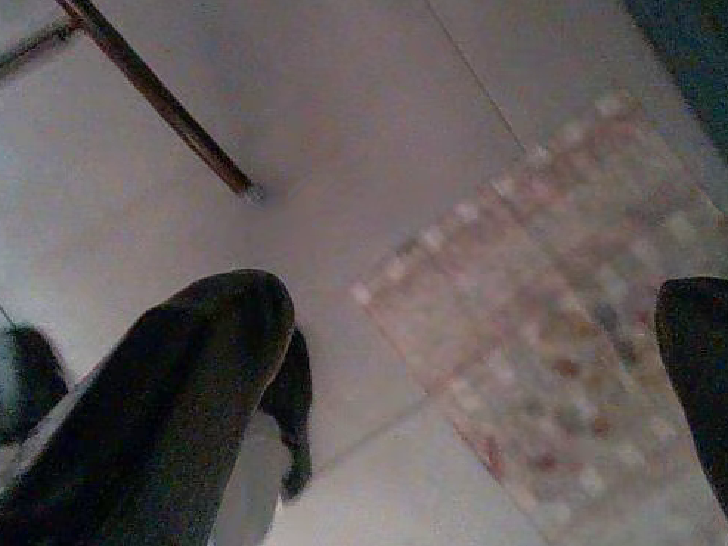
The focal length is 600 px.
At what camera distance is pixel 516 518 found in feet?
2.133

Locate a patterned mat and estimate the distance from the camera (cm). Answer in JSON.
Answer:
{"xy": [582, 323], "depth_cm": 64.9}

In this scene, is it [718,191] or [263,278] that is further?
[718,191]

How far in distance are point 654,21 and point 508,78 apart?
0.558ft

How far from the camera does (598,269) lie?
646 millimetres

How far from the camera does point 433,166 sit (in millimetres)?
629

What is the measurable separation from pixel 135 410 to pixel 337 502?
63.9cm

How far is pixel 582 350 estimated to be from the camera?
2.135 ft

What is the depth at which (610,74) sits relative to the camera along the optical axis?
2.049 feet

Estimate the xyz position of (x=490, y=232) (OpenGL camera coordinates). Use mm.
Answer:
(140, 45, -649)

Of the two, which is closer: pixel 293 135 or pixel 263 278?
pixel 263 278

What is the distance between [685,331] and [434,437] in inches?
23.36

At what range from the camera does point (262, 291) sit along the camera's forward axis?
0.095 meters

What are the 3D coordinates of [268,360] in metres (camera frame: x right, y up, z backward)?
(-0.016, -0.015, -0.102)

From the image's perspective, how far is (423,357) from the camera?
25.87 inches

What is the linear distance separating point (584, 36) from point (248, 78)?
1.193 ft

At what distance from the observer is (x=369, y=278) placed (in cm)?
65.1

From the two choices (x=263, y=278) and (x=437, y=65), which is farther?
(x=437, y=65)

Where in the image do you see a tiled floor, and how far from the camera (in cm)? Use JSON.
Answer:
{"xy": [303, 87], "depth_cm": 62.9}
